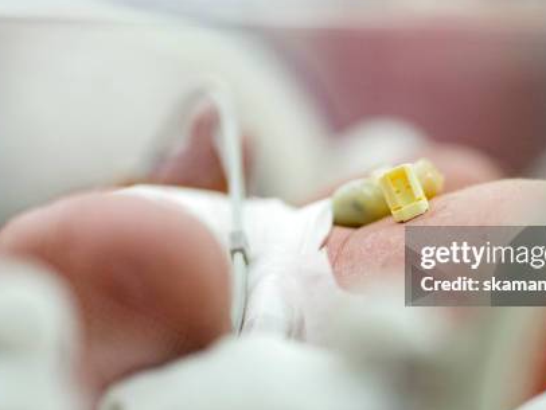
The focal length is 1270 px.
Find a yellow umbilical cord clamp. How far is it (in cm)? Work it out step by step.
Pixel: (404, 192)
Endpoints: (393, 168), (413, 218)
Span in pixels = sqrt((413 - 393)**2 + (218 - 168)**2) = 54 px
Physical span ~ 2.2 cm
Depth = focal length * physical span / span in pixels = 1270 * 2.2 / 54 = 51.7 cm
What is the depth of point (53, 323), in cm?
48.1
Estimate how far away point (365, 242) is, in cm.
51.5
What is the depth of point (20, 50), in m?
0.54
